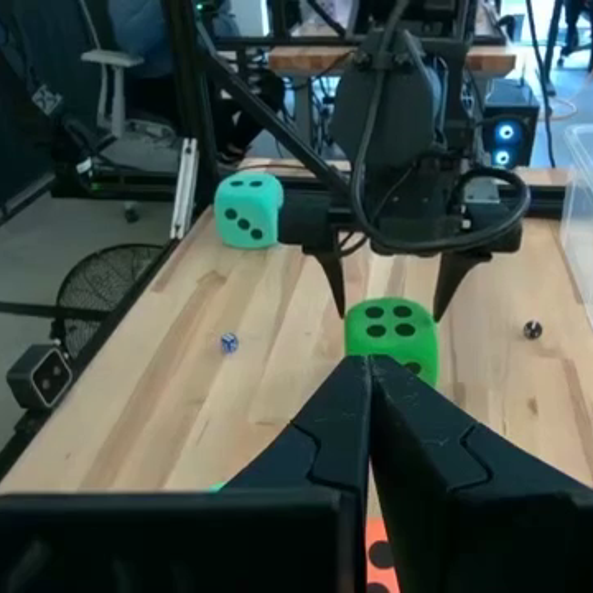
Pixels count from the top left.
Prompt: Relative to the hand, does the green die near (391, 328) fall on the left or right?
Response: Right.

Prompt: Tool tip moves 17 cm along its heading. Still short of the green die near (391, 328) afterwards?
Response: Yes.

